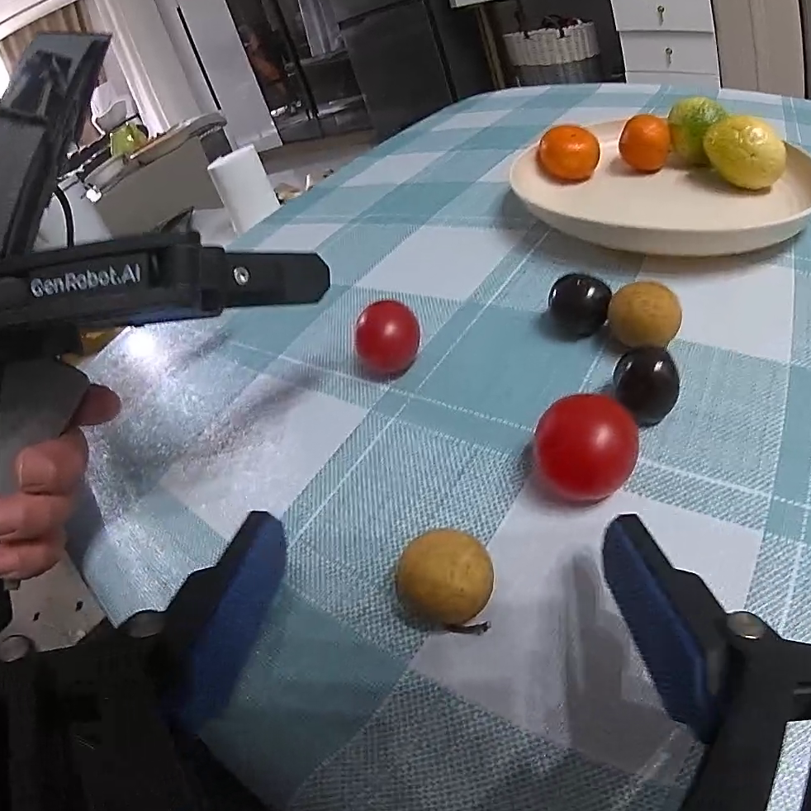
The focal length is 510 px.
Prompt: Which of the two gets the larger horizontal pixel coordinate, the red tomato at pixel <585, 439> or the small rough tan-yellow fruit at pixel <443, 570>?
Response: The red tomato.

Prompt: When the red tomato at pixel <585, 439> and the small rough tan-yellow fruit at pixel <443, 570> are slid together sideways, which edge of the small rough tan-yellow fruit at pixel <443, 570> makes contact, right or left?
Response: Right.

Prompt: Which way should the camera pan to bring the cream plate at pixel <668, 211> to the centre of the view, right or left?
Response: Right.

